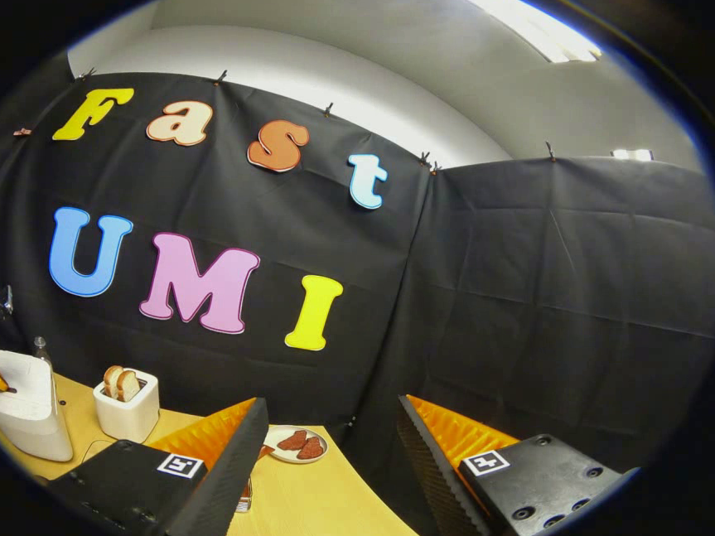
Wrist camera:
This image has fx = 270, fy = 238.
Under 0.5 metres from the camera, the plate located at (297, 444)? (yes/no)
no

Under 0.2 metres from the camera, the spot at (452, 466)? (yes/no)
yes

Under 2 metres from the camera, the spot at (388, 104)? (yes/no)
yes

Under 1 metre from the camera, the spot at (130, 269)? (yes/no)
yes

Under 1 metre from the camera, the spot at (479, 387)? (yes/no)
yes

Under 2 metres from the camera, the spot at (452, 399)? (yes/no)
yes

